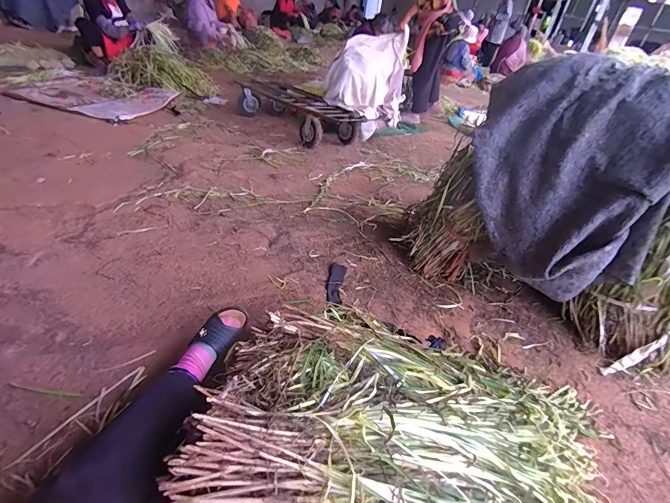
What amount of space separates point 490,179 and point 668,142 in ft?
1.269

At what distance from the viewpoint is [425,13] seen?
226.9cm

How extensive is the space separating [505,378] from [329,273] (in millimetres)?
607

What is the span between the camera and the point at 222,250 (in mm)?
1251

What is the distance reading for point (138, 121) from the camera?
2.104 meters

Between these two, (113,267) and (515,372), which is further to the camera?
(113,267)

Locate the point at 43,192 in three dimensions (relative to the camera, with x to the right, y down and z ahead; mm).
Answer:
(-1171, -236, 1411)

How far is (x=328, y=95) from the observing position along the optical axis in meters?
2.173

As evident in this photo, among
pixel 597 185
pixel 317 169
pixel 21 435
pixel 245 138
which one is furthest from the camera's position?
pixel 245 138

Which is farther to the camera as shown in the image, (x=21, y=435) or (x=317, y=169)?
(x=317, y=169)

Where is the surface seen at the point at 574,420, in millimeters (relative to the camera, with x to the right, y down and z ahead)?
(586, 413, 860)

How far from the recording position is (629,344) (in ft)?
3.316

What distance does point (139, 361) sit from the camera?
0.877 meters

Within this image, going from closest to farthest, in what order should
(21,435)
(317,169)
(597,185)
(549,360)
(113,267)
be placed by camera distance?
(21,435)
(597,185)
(549,360)
(113,267)
(317,169)

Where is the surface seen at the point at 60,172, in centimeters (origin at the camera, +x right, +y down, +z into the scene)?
(-120.5, -34.6, 154.3)

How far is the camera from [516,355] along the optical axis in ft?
3.335

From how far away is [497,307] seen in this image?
46.23 inches

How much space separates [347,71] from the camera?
2074mm

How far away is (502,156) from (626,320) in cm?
58.6

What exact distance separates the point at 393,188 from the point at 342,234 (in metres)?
0.545

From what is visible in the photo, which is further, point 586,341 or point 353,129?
point 353,129

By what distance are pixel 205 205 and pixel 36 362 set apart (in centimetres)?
81.5

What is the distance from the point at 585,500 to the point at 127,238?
1473 millimetres
